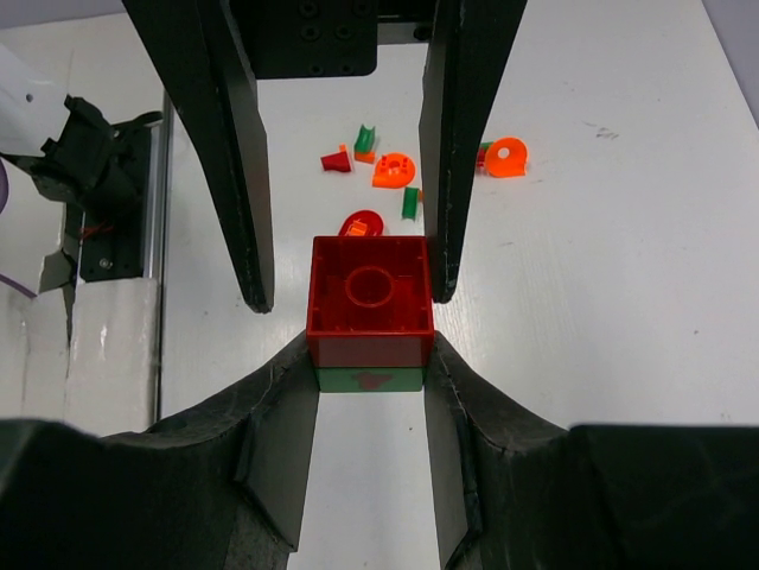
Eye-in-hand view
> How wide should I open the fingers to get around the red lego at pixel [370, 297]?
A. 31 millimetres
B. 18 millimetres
A.
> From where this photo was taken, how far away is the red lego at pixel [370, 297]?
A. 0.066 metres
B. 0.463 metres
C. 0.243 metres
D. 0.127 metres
D.
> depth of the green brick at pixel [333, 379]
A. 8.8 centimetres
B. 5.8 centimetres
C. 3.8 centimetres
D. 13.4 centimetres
D.
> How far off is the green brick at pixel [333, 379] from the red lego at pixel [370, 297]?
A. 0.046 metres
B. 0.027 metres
B.
